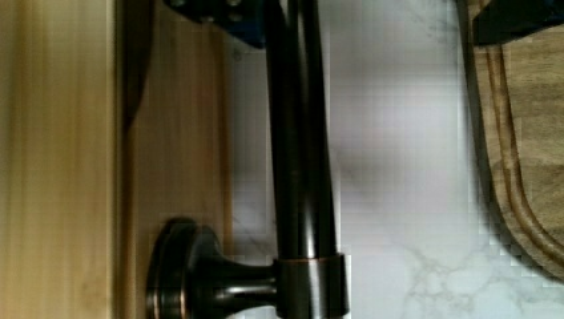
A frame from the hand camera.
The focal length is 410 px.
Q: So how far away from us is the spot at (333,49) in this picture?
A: 24 cm
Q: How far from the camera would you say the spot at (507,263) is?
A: 21 cm
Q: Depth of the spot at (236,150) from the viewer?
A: 24 cm
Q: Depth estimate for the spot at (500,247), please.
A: 22 cm
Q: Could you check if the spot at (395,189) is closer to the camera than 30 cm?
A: yes
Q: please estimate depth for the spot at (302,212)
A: 13 cm
